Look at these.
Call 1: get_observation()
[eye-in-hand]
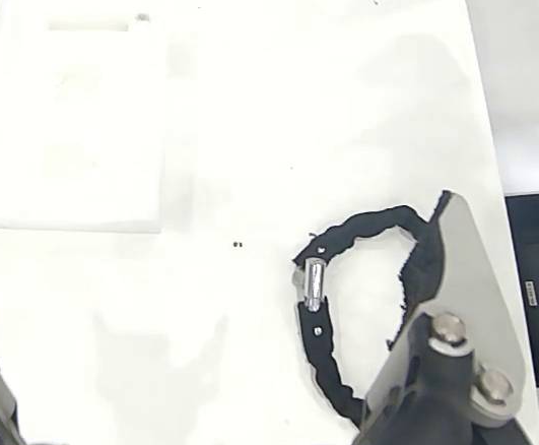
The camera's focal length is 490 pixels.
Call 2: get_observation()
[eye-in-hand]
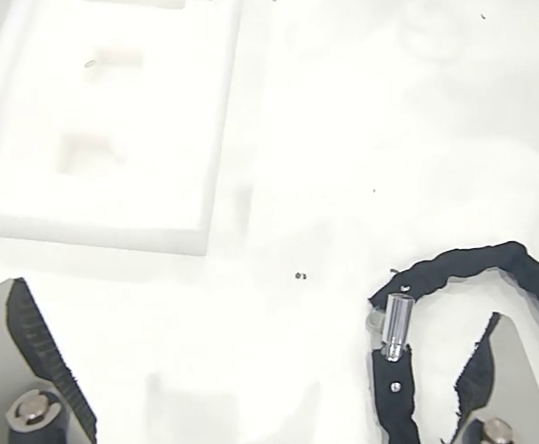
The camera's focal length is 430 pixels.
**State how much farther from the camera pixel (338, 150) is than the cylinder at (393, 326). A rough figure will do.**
The depth of pixel (338, 150) exceeds that of the cylinder at (393, 326) by 10 cm.

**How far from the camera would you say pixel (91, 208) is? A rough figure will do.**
Seen from the camera, pixel (91, 208) lies at a depth of 33 cm.

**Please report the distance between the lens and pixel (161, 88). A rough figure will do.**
The camera sees pixel (161, 88) at a depth of 38 cm.

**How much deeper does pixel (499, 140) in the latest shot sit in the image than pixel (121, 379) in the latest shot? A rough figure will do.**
Compared with pixel (121, 379) in the latest shot, pixel (499, 140) in the latest shot is farther from the lens by 11 cm.

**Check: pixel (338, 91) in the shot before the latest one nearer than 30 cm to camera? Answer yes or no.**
No

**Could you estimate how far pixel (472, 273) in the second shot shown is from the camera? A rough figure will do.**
Pixel (472, 273) in the second shot shown is at a depth of 34 cm.

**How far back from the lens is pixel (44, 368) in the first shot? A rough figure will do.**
Pixel (44, 368) in the first shot appears at a camera distance of 45 cm.

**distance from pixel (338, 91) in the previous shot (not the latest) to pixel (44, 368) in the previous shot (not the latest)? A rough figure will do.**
From pixel (338, 91) in the previous shot (not the latest) to pixel (44, 368) in the previous shot (not the latest) it is 43 cm.

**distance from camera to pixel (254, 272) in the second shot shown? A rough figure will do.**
The camera is separated from pixel (254, 272) in the second shot shown by 35 cm.

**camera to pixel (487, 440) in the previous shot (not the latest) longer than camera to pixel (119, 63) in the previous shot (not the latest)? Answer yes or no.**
No

